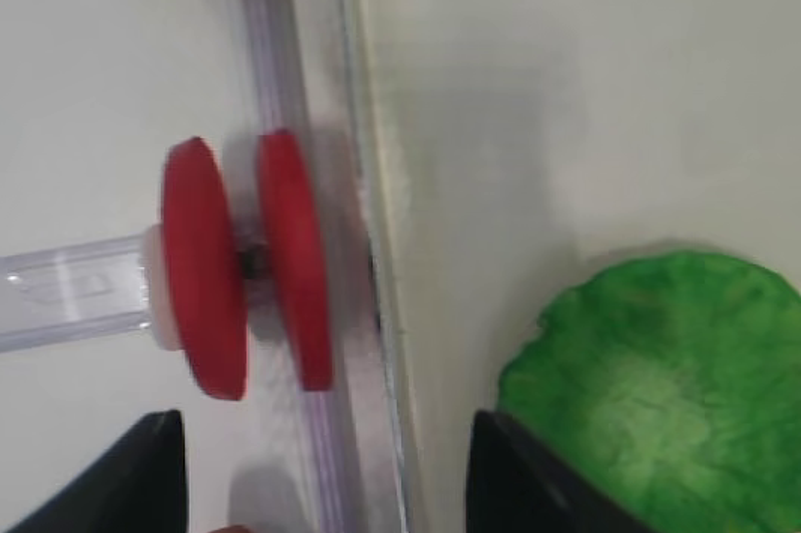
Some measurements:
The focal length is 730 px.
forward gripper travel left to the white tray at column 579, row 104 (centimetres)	16
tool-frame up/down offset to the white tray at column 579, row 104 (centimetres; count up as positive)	3
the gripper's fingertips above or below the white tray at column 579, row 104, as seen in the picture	below
